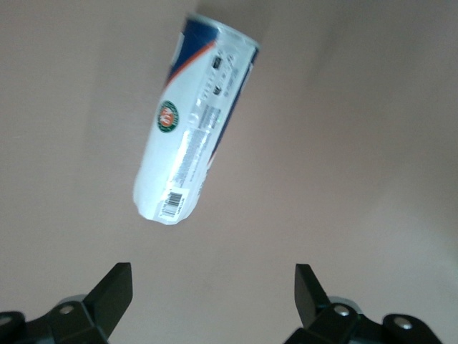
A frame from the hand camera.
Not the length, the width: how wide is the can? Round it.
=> about 7 cm
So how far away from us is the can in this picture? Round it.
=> about 26 cm
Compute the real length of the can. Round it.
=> about 20 cm
